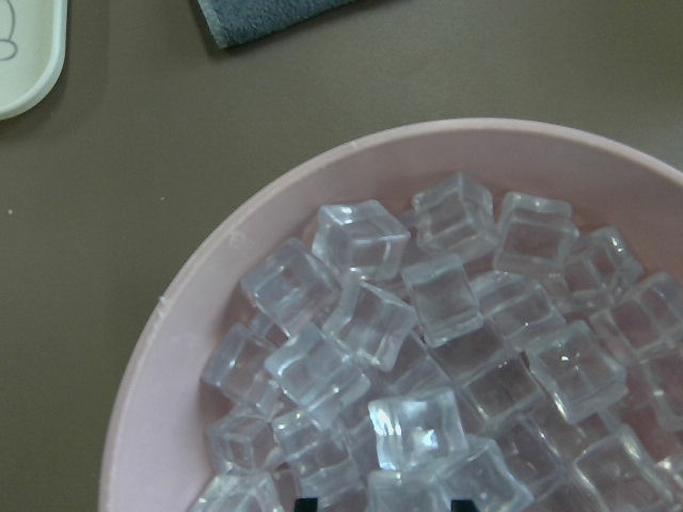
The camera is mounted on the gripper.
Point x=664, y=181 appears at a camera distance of 14 centimetres.
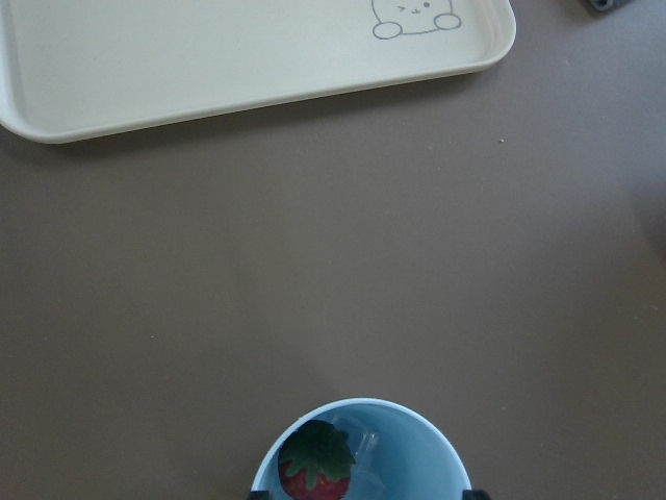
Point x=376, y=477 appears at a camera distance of 23 centimetres.
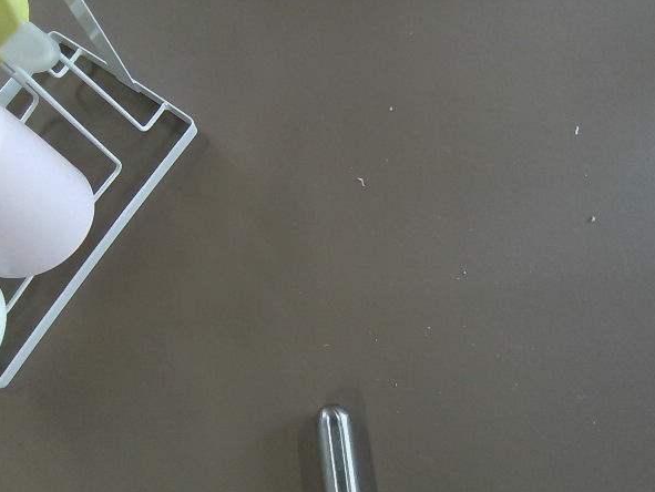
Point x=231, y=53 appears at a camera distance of 40 centimetres.
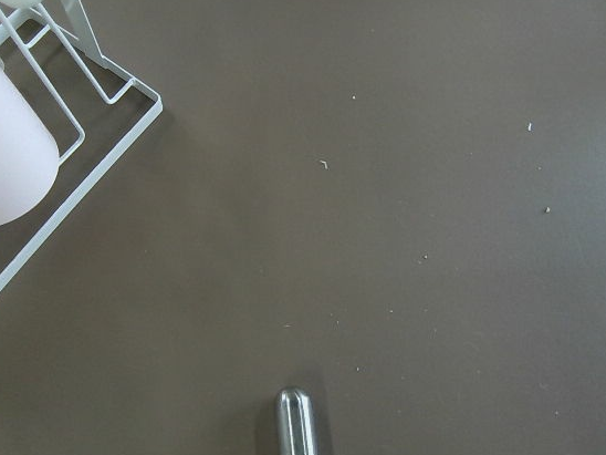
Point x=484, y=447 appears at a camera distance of 35 centimetres.
